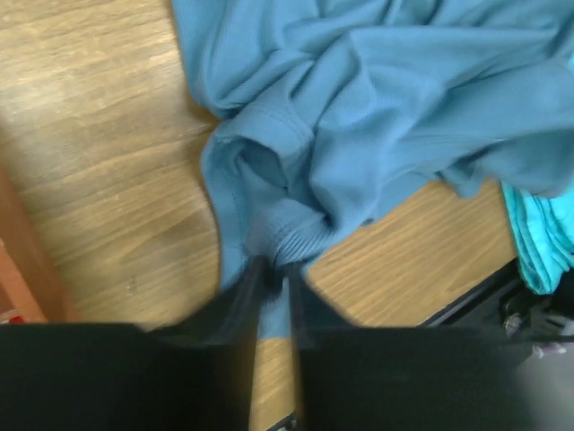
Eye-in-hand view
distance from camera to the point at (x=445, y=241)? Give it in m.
0.327 meters.

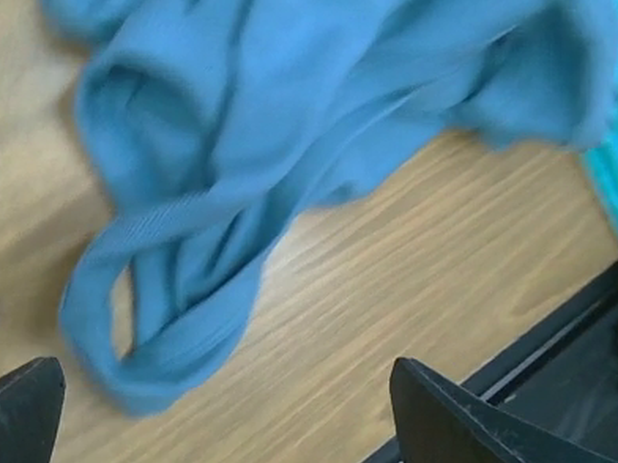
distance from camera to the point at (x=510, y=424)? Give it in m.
0.100 meters.

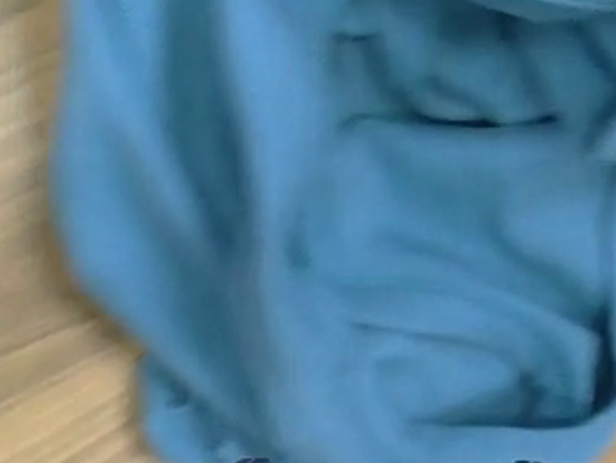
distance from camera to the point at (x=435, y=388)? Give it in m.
0.287 meters.

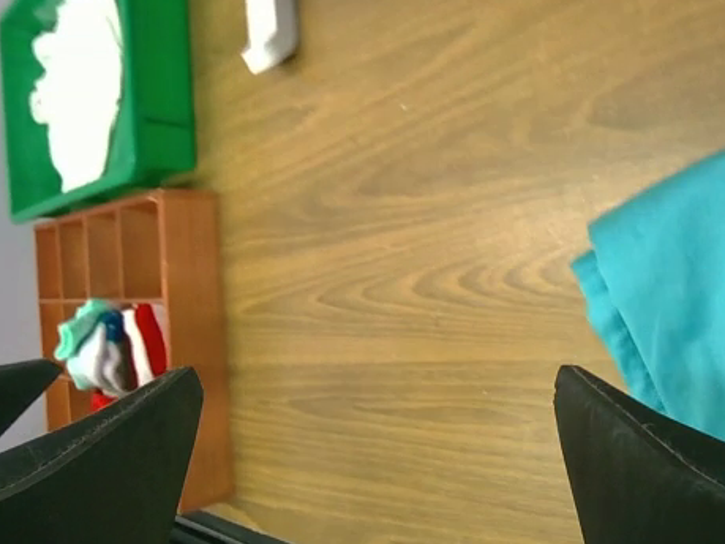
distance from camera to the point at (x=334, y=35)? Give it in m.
0.413 meters.

